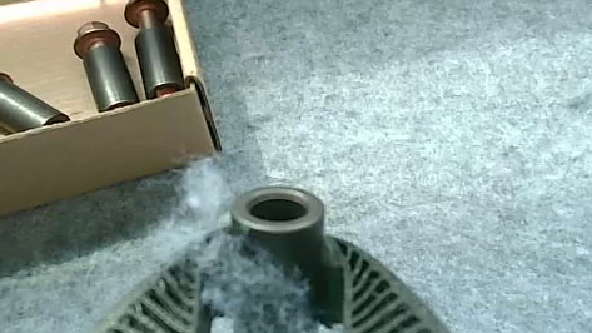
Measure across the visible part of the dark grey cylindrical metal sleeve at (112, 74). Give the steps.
Real size ≈ 1.7 cm
Endpoints: (89, 83), (127, 69)
Size in the image = √((127 - 89)² + (83 - 69)²) = 40 px
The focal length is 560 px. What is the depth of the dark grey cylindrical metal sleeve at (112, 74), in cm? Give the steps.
Depth = focal length × real size / size in the image = 560 × 1.7 / 40 = 23.8 cm
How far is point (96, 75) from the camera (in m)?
0.243
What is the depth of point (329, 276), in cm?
11.5
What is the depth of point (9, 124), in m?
0.234
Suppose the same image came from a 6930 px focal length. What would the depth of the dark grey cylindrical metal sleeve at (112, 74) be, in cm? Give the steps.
Depth = focal length × real size / size in the image = 6930 × 1.7 / 40 = 294.5 cm
